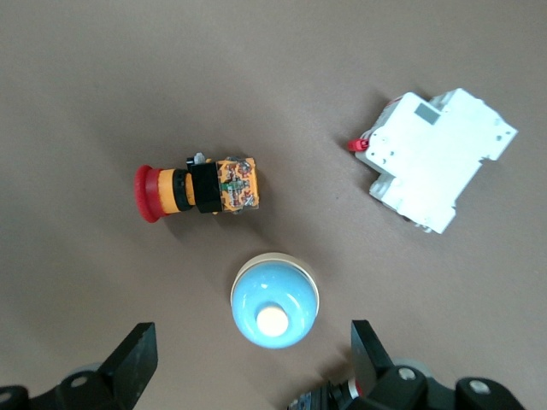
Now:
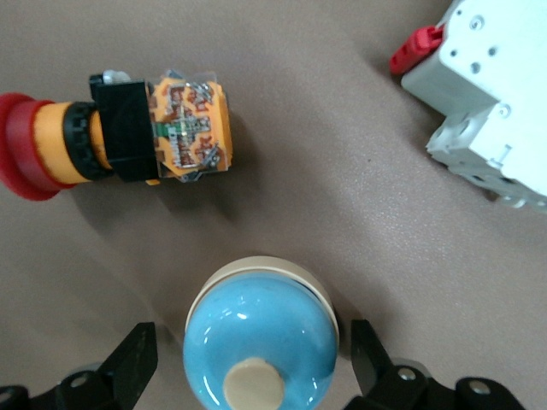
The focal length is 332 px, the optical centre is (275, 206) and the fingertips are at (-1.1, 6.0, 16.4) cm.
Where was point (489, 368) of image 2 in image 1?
[408, 318]
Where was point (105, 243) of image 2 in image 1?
[181, 245]
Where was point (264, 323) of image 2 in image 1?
[276, 289]
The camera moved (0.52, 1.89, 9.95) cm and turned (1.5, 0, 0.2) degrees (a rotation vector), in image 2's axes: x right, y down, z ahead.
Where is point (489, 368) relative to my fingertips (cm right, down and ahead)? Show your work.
In image 1: (408, 318)
Lens distortion: small
With the camera's turn undone = (408, 318) rotated by (-1.5, 0, -0.2) degrees = (410, 327)
Shift in x = 410 - 489 = -79 px
Pixels from centre = 410 - 275 = 135 px
Depth = (focal length * move right - pixels from centre * move ahead) / shift = (332 * 0.52 - 135 * 9.95) / (-79) = (172.64 - 1343.25) / (-79) = -1170.61 / (-79) = 14.8 cm
Right of the camera ~ 9.7 cm
Down from the camera ~ 7.3 cm
From the fingertips = (right, down, depth) - fingertips = (9.7, 7.3, 14.8) - (-1.1, 6.0, 16.4) = (10.8, 1.3, -1.6) cm
Between the fingers? no
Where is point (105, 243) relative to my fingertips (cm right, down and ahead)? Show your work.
In image 1: (181, 245)
Lens distortion: small
With the camera's turn undone = (181, 245) rotated by (-1.5, 0, -0.2) degrees = (181, 254)
Shift in x = 181 - 105 = 76 px
Pixels from centre = 181 - 275 = -94 px
Depth = (focal length * move right - pixels from centre * move ahead) / shift = (332 * 0.52 - (-94) * 9.95) / 76 = (172.64 - (-935.3)) / 76 = 1107.94 / 76 = 14.6 cm
Right of the camera = (x - centre x) * depth / focal length = (105 - 275) * 14.6 / 332 = -7.5 cm
Down from the camera = (y - centre y) * depth / focal length = (243 - 206) * 14.6 / 332 = 1.6 cm
From the fingertips = (right, down, depth) - fingertips = (-7.5, 1.6, 14.6) - (-1.1, 6.0, 16.4) = (-6.4, -4.4, -1.8) cm
Between the fingers? no
